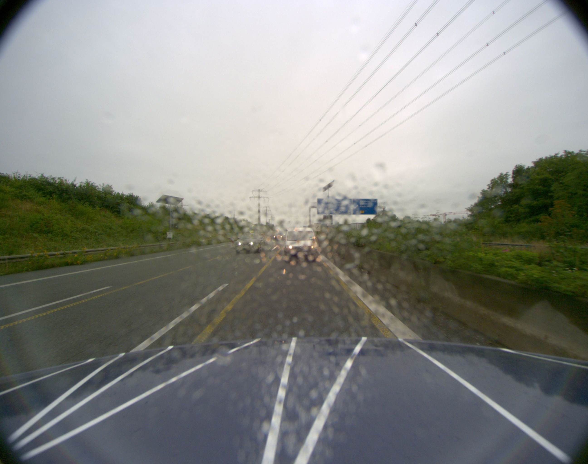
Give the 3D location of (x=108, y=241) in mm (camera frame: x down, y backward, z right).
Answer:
(622, -18638, -16821)

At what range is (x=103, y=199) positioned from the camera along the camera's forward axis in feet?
81.2

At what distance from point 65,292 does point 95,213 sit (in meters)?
21.3

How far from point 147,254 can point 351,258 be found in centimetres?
1664

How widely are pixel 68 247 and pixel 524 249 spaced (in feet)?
123

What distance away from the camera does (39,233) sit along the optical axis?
14.8 metres

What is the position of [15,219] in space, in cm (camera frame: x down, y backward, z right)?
(-105, -1502, -2031)

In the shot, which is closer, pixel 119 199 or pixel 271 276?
pixel 271 276

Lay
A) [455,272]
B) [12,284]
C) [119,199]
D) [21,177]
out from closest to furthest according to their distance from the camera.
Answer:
[455,272], [12,284], [21,177], [119,199]

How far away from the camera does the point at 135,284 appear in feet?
23.2

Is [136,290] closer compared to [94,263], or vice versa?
[136,290]

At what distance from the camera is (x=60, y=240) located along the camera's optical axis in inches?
588

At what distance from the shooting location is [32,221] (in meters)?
14.9

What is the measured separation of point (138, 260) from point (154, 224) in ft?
46.1

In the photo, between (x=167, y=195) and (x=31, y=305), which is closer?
(x=31, y=305)

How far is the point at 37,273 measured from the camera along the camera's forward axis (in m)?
9.87

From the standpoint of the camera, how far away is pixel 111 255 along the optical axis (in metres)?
13.7

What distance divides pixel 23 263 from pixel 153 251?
27.5 feet

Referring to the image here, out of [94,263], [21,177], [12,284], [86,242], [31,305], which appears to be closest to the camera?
[31,305]

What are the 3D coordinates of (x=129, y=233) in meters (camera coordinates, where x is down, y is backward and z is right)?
(-0.13, -21.82, -17.48)

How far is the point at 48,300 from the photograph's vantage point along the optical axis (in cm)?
554

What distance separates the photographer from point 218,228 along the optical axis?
51124 millimetres

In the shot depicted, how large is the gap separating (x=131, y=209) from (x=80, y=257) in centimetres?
1904
